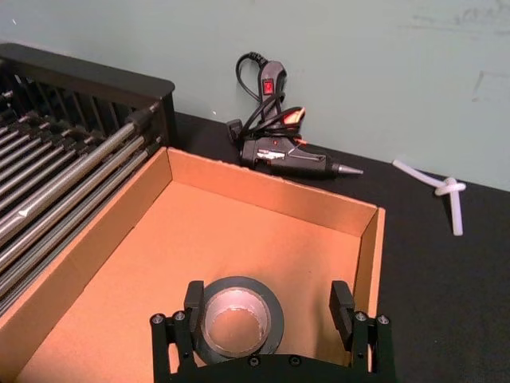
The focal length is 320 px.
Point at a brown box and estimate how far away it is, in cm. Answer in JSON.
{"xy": [194, 217], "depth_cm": 28.5}
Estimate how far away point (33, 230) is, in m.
0.187
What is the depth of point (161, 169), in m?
0.291
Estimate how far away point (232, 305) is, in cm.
22.2
